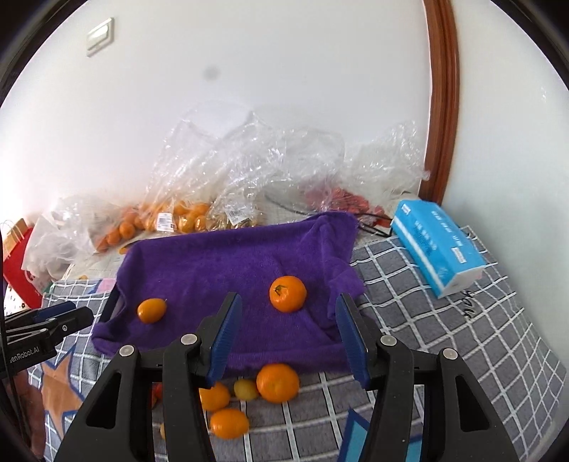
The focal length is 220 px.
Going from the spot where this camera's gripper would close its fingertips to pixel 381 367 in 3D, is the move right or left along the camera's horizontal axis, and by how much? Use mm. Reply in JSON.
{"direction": "right", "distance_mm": 31}

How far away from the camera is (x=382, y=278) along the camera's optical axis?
0.916 ft

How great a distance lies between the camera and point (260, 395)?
177 millimetres

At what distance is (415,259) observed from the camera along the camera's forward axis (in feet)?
0.93

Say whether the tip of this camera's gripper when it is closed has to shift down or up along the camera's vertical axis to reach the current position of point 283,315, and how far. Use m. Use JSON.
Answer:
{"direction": "down", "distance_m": 0.050}

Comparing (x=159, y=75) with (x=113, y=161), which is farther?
(x=113, y=161)

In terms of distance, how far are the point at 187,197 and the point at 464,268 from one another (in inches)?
18.39

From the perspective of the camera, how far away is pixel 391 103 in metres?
0.38

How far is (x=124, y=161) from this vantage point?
0.39 metres

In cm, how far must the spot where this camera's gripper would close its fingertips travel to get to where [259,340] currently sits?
12.4

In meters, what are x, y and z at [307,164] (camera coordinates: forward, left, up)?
(0.300, -0.027, 0.111)

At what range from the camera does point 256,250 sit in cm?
33.6

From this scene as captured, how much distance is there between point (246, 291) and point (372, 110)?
43.9 centimetres

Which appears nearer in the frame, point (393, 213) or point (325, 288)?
point (325, 288)

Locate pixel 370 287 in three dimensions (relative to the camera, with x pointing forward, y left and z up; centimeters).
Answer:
(27.2, -10.8, -6.0)

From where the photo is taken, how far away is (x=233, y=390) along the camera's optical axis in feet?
0.59

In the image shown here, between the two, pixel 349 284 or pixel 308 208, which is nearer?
pixel 349 284

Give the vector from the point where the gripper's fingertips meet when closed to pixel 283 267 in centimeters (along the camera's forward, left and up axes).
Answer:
(17.4, 0.8, 0.1)

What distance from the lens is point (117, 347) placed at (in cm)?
17.5

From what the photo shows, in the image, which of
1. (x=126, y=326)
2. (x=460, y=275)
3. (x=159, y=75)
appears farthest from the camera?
(x=159, y=75)

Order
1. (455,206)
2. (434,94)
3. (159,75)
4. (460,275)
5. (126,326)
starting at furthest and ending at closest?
(455,206)
(434,94)
(159,75)
(126,326)
(460,275)

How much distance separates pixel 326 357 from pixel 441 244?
0.20 meters

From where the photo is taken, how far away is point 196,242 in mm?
333

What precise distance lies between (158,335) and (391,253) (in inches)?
13.38

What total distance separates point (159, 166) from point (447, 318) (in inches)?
20.66

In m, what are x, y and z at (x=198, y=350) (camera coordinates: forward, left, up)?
(0.070, 0.034, -0.041)
